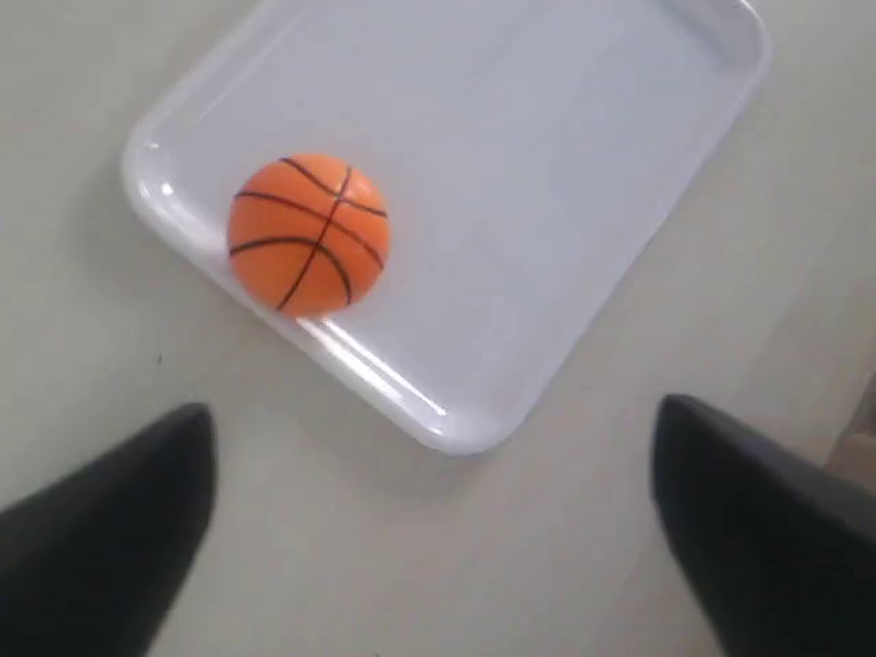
The hand is nearer to either the orange ball or the white tray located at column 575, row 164, and that one is the orange ball.
